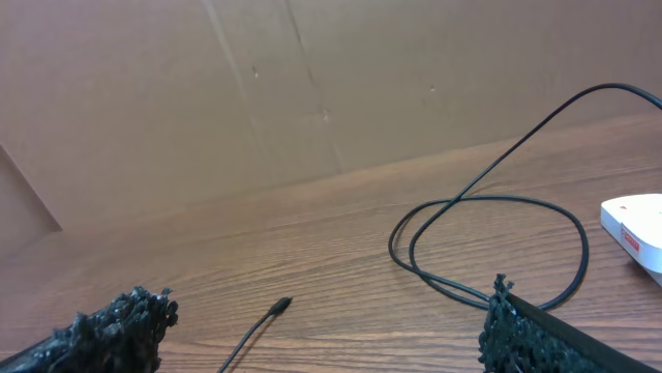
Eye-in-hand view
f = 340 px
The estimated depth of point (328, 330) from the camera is 0.328 metres.
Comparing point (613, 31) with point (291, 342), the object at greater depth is point (613, 31).
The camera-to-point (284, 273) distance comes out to 0.432 metres.
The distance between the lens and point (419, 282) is 0.346 metres.
